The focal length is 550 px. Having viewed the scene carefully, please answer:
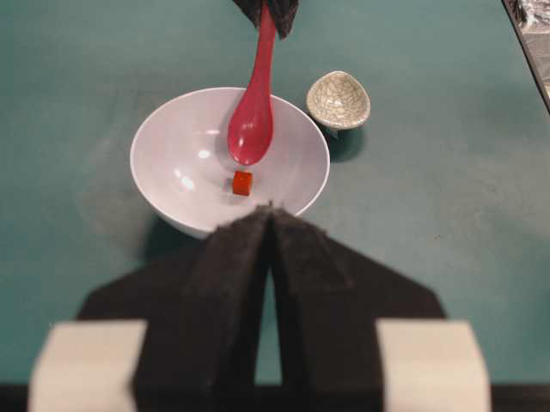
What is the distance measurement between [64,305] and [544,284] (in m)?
0.350

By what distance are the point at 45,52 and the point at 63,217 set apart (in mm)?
226

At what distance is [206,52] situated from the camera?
58.0 centimetres

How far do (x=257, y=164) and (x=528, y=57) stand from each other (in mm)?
384

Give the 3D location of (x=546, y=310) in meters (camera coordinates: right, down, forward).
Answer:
(0.205, 0.079, 0.398)

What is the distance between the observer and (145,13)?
62.2 cm

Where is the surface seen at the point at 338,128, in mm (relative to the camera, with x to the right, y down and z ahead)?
(63, -64, 470)

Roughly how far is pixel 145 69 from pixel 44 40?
11.8 cm

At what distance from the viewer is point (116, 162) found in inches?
18.17

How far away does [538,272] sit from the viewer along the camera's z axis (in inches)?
16.56

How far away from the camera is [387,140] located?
1.671 feet

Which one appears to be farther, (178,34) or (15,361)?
(178,34)

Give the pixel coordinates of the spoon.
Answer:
(252, 121)

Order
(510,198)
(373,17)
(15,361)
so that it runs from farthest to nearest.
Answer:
(373,17)
(510,198)
(15,361)

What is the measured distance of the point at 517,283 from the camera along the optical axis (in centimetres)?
41.2

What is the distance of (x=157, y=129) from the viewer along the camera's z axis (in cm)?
40.6

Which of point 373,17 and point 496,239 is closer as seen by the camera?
point 496,239

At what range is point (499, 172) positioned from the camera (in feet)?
1.615
